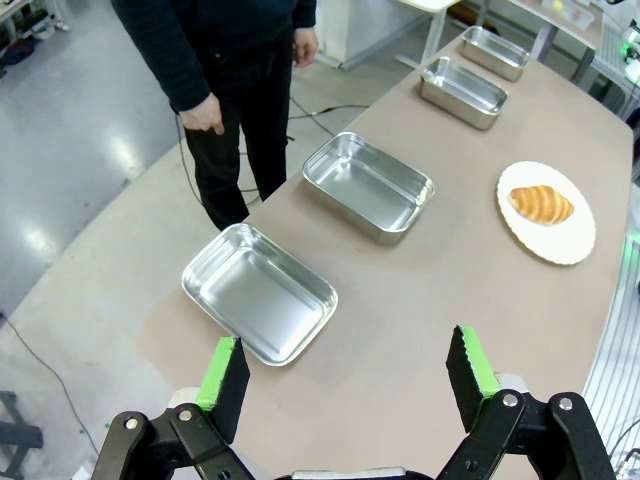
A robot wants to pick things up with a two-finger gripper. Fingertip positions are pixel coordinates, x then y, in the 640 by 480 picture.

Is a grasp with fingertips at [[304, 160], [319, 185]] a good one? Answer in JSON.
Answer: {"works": false, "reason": "off_balance"}

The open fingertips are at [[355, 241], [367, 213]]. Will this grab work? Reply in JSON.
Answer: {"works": true}

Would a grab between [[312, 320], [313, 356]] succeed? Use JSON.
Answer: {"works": false, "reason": "off_balance"}

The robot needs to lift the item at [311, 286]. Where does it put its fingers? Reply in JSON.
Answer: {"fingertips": [[262, 268], [284, 240]]}

